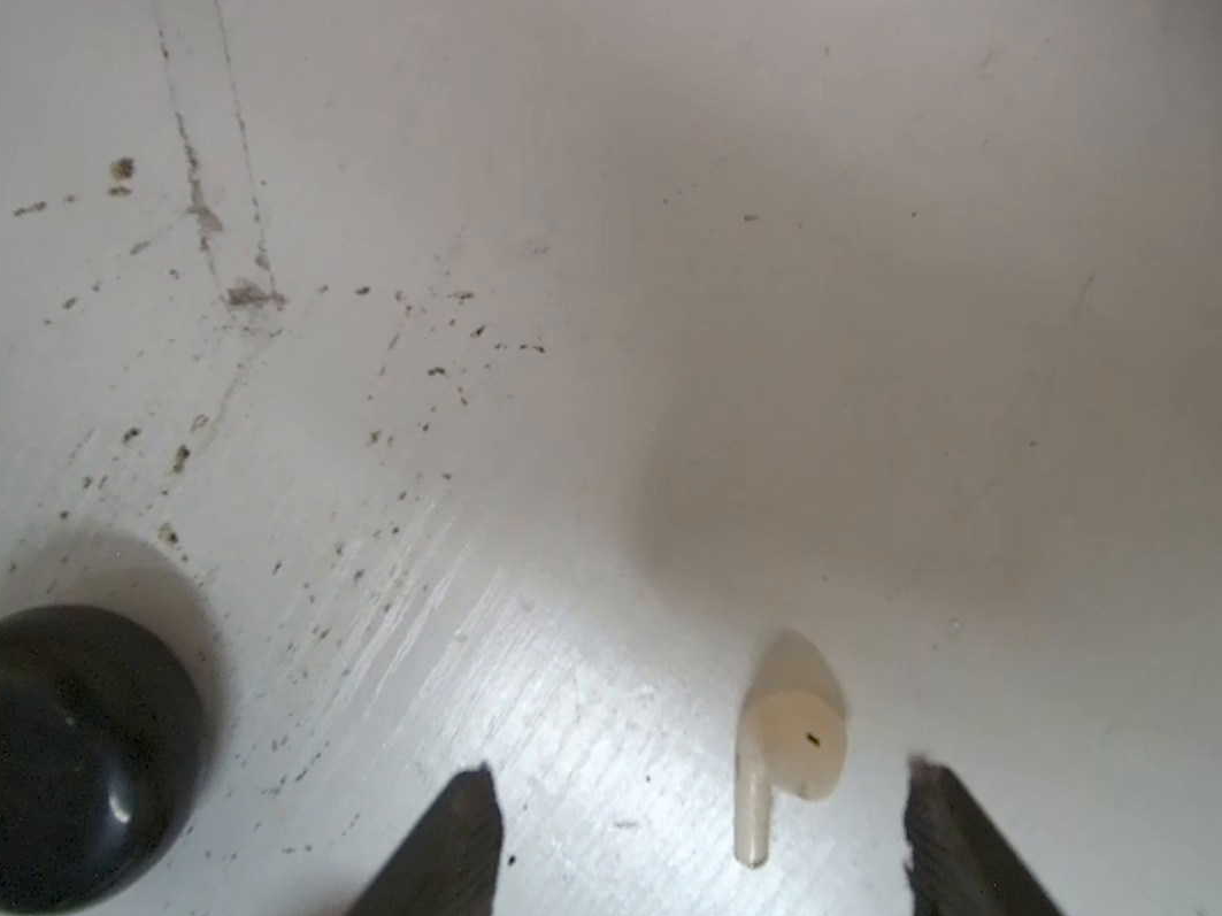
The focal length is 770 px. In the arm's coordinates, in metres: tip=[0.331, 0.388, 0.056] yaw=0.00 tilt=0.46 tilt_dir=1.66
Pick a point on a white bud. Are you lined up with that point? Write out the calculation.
White bud: at (788, 743)
Going straight down, the gripper lands at: (705, 682)
Error right in the picture ~ 0.015 m
Error up in the picture ~ -0.010 m
Picture right, in the arm's axes = (cos(yaw), sin(yaw)) = (cos(0.00), sin(0.00)) = (1.000, 0.000)
Picture up, in the arm's axes = (-sin(yaw), cos(yaw)) = (0.000, 1.000)
Move = error right * picture right + error up * picture up = 0.015 * (1.000, 0.000) + (-0.010) * (0.000, 1.000) = (0.015, -0.010) m
Target = tip + move = (0.331, 0.388) + (0.015, -0.010) = (0.346, 0.378) m
Distance to move = sqrt(0.015**2 + (-0.010)**2) = 0.018 m
Lined up (within 0.02 m)? 0.018 < 0.02, so yes
